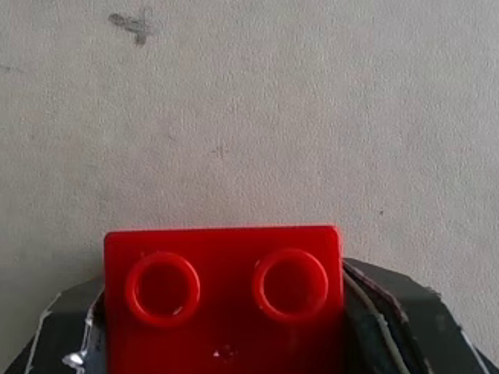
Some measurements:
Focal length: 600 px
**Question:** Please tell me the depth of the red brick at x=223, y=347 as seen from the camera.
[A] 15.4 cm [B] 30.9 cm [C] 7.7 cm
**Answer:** [C]

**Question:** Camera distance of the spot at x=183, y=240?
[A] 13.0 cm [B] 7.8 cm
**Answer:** [B]

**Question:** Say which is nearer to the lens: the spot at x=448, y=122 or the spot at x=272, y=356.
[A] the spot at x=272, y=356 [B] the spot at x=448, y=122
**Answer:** [A]

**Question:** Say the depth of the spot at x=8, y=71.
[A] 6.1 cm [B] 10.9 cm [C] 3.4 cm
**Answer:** [B]

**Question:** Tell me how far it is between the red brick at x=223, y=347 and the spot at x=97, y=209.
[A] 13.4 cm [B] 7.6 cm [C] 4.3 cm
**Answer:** [C]

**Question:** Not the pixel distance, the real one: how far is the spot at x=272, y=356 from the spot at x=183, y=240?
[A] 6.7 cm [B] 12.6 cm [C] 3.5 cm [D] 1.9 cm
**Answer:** [D]

